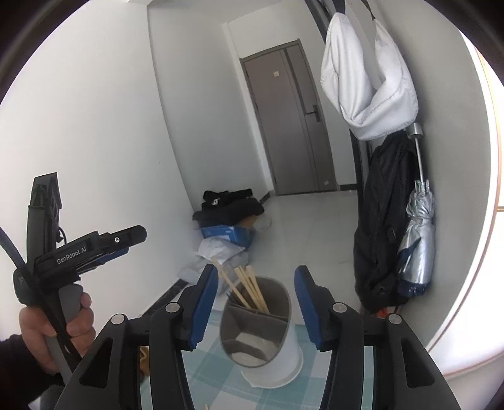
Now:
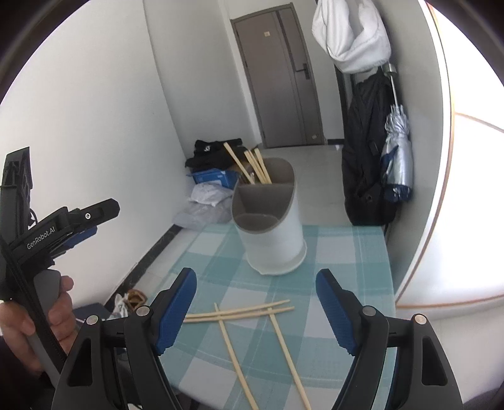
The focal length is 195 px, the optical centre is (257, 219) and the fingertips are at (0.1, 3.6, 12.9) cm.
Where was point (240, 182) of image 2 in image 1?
[232, 301]
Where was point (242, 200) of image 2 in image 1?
[234, 319]
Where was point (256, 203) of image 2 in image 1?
[249, 324]
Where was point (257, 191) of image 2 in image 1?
[250, 315]
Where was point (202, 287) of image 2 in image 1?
[195, 385]
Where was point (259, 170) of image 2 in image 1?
[252, 291]
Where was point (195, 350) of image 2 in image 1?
out of view
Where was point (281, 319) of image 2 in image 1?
out of view
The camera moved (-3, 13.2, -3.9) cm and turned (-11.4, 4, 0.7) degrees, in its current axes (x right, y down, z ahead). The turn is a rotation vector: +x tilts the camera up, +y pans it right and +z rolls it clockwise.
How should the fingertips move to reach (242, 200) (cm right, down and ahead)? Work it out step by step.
Same point in image 1: (234, 319)
Lens distortion: too large to triangulate
Estimated depth ≈ 33.3 cm
Right of the camera = (x - centre x) · depth / focal length = (242 - 257) · 33.3 / 195 = -2.6 cm
Down from the camera = (y - centre y) · depth / focal length = (200 - 219) · 33.3 / 195 = -3.2 cm
From the fingertips = (right, down, depth) - fingertips = (-2.6, -3.2, 33.3) - (0.1, 3.6, 12.9) = (-2.7, -6.8, 20.4) cm
If I closed now, would that point be between the fingertips? no
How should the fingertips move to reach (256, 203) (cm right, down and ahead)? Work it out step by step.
Same point in image 1: (249, 324)
Lens distortion: too large to triangulate
Estimated depth ≈ 32.7 cm
Right of the camera = (x - centre x) · depth / focal length = (256 - 257) · 32.7 / 195 = -0.2 cm
Down from the camera = (y - centre y) · depth / focal length = (203 - 219) · 32.7 / 195 = -2.7 cm
From the fingertips = (right, down, depth) - fingertips = (-0.2, -2.7, 32.7) - (0.1, 3.6, 12.9) = (-0.3, -6.3, 19.8) cm
If I closed now, would that point be between the fingertips? no
